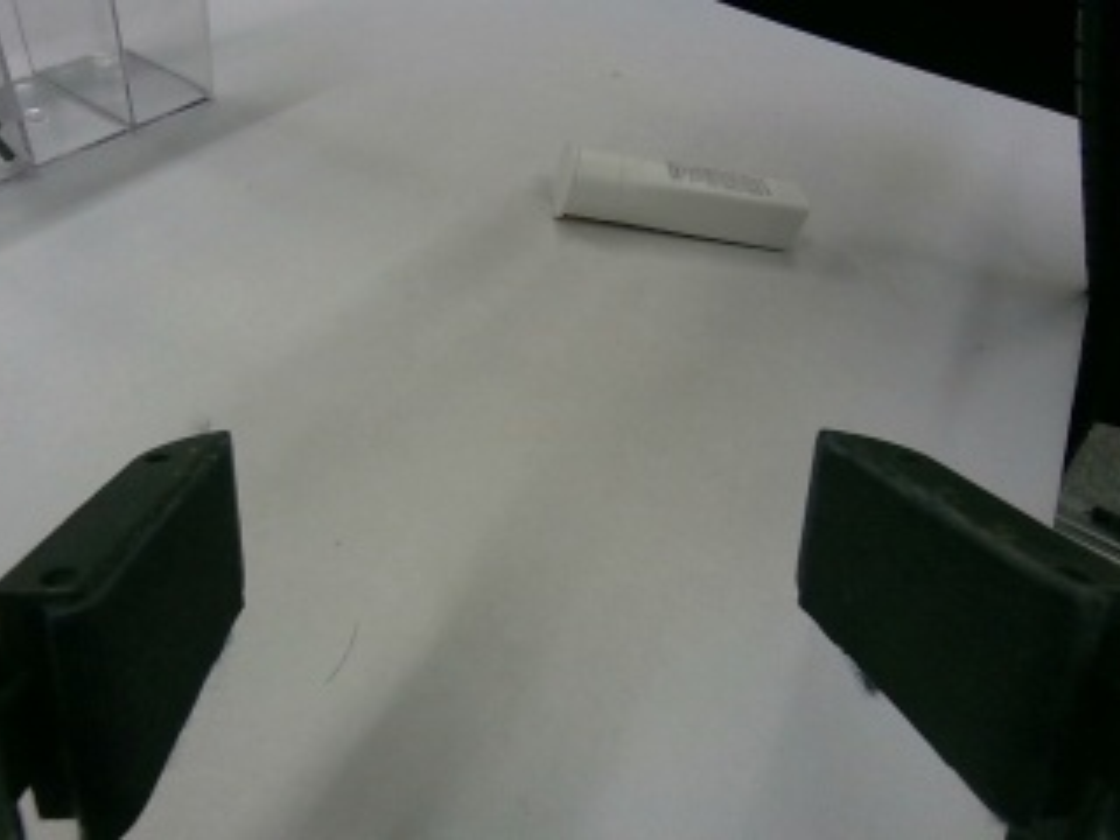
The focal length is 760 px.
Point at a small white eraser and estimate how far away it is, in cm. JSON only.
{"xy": [705, 201], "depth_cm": 26.3}
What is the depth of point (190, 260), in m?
0.23
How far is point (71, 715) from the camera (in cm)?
6.4
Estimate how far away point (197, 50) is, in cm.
28.3
